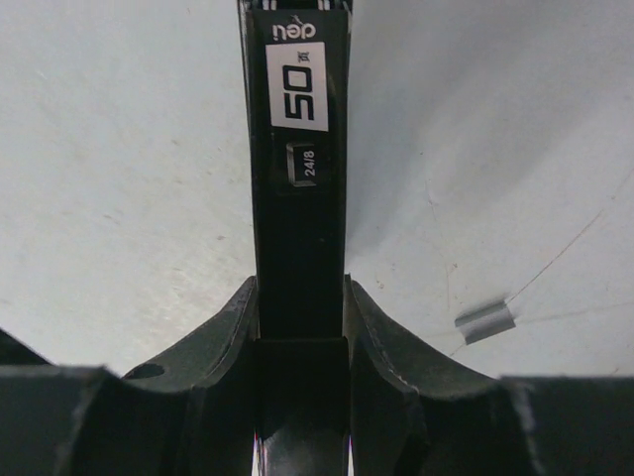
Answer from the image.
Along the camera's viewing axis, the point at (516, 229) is 0.197 meters out.
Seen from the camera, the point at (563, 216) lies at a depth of 0.191 meters.
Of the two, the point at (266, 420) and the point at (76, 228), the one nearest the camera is the point at (266, 420).
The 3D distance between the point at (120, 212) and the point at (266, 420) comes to 0.161 meters.
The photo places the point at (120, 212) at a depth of 0.228 meters.
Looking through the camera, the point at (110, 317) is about 0.259 meters away.
